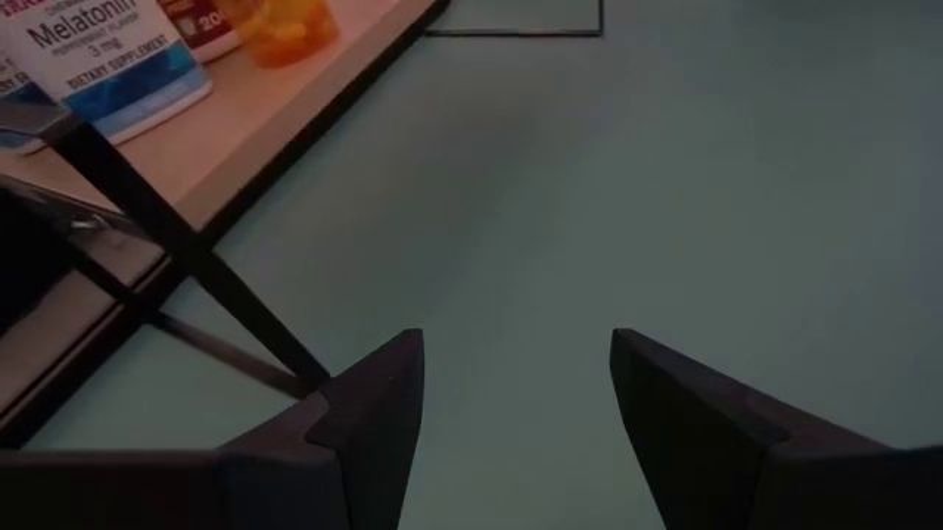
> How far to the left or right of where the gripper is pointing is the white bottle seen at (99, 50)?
Left by 13.9 cm.
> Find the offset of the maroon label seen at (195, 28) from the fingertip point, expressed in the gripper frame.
Left by 13.1 cm, up by 8.3 cm, forward by 12.9 cm.
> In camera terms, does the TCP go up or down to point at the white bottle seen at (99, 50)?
Up.
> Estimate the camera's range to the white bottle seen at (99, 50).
About 16.2 cm.
